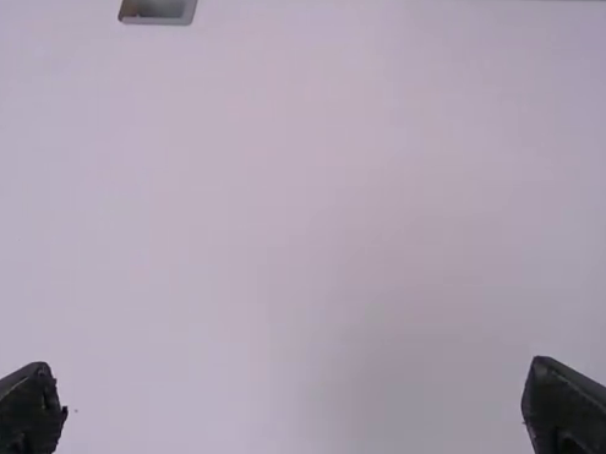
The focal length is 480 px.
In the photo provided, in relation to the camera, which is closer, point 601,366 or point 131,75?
point 601,366

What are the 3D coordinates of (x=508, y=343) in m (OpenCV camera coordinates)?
(0.119, 0.067, 0.283)

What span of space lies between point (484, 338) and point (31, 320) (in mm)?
292

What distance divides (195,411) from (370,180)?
0.599ft

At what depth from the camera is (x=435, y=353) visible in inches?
11.26

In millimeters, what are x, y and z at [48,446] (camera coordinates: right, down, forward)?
(-49, 42, 92)

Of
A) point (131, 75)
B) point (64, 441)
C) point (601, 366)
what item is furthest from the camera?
point (131, 75)

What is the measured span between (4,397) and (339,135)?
279 millimetres

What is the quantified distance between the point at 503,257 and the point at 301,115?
0.534ft

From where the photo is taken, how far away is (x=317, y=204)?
0.319 meters

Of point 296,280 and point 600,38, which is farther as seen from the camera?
point 600,38

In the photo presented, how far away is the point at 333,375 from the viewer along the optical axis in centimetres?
28.9

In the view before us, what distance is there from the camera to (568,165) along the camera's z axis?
1.008 ft

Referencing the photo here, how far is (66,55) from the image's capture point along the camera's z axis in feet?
1.235

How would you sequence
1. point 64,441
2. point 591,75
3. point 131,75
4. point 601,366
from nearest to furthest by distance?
point 601,366
point 64,441
point 591,75
point 131,75

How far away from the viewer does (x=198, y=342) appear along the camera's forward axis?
0.995ft

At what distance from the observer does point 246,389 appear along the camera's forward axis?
0.960 ft

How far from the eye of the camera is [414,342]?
28.9cm

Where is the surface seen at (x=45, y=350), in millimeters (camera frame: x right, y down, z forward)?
(-170, 82, 313)

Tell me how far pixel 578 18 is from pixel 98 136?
1.168ft

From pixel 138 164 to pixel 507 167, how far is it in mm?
252

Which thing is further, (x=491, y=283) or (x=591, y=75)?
(x=591, y=75)

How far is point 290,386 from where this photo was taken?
29.1 centimetres
